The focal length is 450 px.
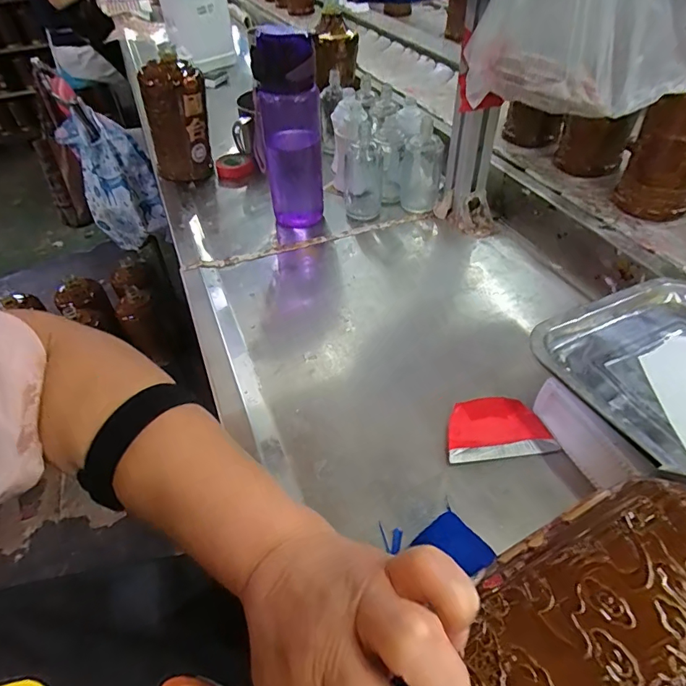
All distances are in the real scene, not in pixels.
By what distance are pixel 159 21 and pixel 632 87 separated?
1.64 metres

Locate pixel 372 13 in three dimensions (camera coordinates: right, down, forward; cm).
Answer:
(8.9, -99.2, 135.3)

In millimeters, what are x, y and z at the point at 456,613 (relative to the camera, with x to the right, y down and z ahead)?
(40, 96, 159)

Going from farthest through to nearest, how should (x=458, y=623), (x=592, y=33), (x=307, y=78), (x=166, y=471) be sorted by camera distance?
(x=307, y=78) > (x=592, y=33) > (x=166, y=471) > (x=458, y=623)

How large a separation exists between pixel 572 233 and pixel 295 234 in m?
0.36

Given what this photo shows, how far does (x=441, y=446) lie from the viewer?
37.4cm

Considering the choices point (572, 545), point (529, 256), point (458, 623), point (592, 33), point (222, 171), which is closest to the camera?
point (458, 623)

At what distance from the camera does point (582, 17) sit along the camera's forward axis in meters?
0.38

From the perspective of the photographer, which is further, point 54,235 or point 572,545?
point 54,235

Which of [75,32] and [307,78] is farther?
[75,32]

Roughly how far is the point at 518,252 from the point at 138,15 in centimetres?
158.9

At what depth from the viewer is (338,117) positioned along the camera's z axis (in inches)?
26.19

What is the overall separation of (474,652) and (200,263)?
0.50m

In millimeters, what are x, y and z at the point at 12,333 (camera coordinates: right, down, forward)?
(-189, -6, 255)

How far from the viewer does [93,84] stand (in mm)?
1886

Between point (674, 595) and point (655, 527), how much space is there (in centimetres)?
2.6

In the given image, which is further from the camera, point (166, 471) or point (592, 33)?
point (592, 33)

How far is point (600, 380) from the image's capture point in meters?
0.36

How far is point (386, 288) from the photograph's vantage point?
76.1 cm

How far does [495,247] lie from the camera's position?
0.59m

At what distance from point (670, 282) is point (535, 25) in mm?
265

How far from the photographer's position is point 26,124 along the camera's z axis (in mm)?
2148

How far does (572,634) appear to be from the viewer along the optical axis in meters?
0.17
